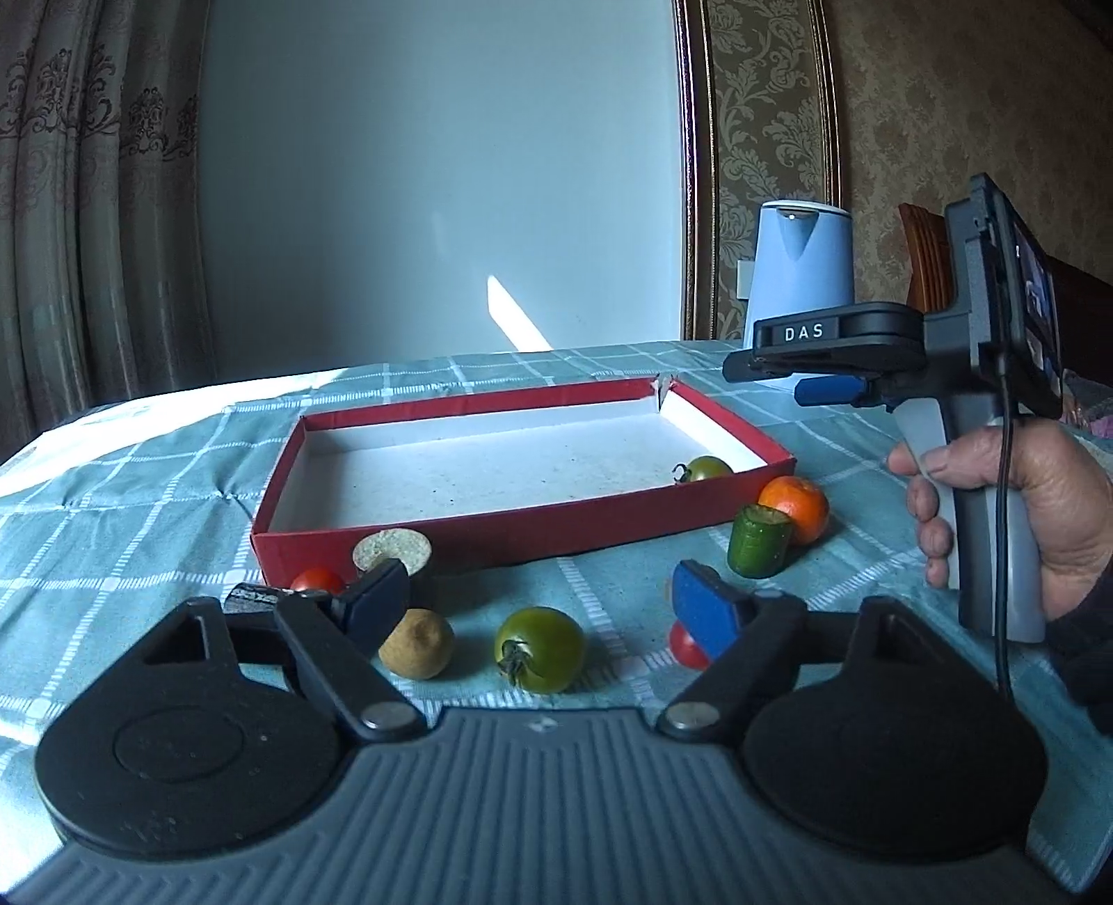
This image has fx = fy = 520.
<question>Check whether the width of the green tomato at 541,648 is under 1.6 cm. True or false?</question>
<answer>False.</answer>
<question>Checking: how far is the shallow red box at 487,537 from my camera right now?</question>
<answer>24.2 cm.</answer>
